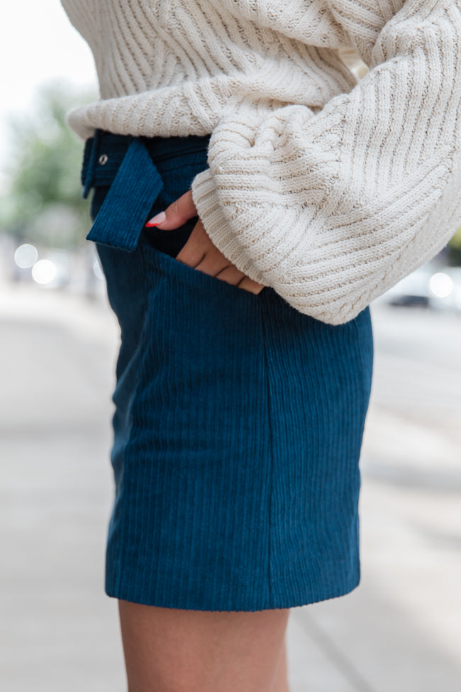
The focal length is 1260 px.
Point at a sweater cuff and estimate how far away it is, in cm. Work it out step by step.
Position in the image: (221, 225)
Edge pixels: (194, 178), (264, 284)
Size in pixels = sqrt((264 - 194)**2 + (284 - 178)**2) = 127 px
True size ~ 10.9 cm
Distance = focal length * true size / size in pixels = 1260 * 10.9 / 127 = 108.1 cm
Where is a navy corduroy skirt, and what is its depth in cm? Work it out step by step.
Position in the image: (226, 429)
Edge pixels: (169, 141), (265, 606)
Size in pixels = sqrt((265 - 169)**2 + (606 - 141)**2) = 475 px
True size ~ 41.8 cm
Distance = focal length * true size / size in pixels = 1260 * 41.8 / 475 = 110.9 cm
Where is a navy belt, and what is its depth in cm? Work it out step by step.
Position in the image: (126, 182)
Edge pixels: (101, 243), (145, 138)
Size in pixels = sqrt((145 - 101)**2 + (243 - 138)**2) = 114 px
True size ~ 10.2 cm
Distance = focal length * true size / size in pixels = 1260 * 10.2 / 114 = 112.7 cm
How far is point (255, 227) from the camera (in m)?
1.05
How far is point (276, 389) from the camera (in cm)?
110.5
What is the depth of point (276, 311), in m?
1.11
